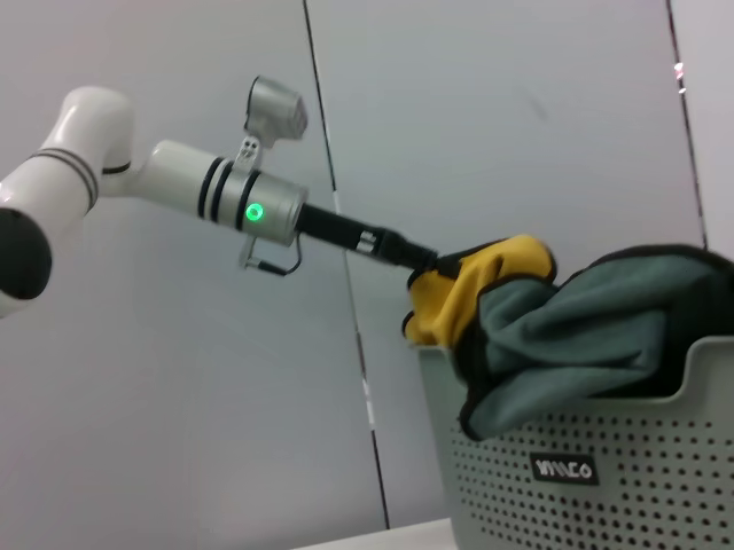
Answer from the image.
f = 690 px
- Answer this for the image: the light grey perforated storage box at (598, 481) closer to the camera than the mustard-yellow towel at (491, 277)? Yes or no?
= Yes.
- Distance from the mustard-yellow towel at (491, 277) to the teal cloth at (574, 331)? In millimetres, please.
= 113
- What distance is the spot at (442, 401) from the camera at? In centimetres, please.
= 59.6
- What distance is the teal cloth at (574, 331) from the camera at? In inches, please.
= 18.1
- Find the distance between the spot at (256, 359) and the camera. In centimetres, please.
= 74.3
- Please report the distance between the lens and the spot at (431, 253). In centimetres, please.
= 59.8
